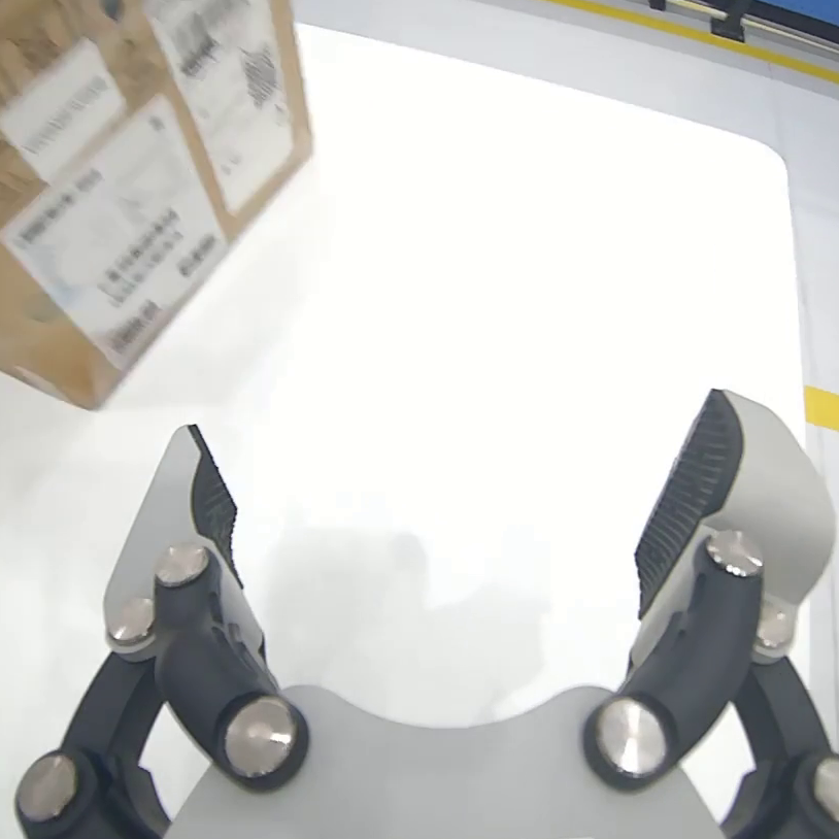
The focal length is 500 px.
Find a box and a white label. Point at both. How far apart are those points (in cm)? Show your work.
Box: at (65, 102), depth ≈ 17.7 cm
White label: at (120, 241), depth ≈ 22.7 cm
Difference across the image ≈ 4.2 cm
Depth difference = 22.7 − 17.7 = 5.0 cm
Total distance = √(difference across the image² + depth difference²) = √(4.2² + 5.0²) = 6.5 cm
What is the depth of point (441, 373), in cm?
27.9
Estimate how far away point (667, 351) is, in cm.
29.8
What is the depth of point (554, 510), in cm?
24.8
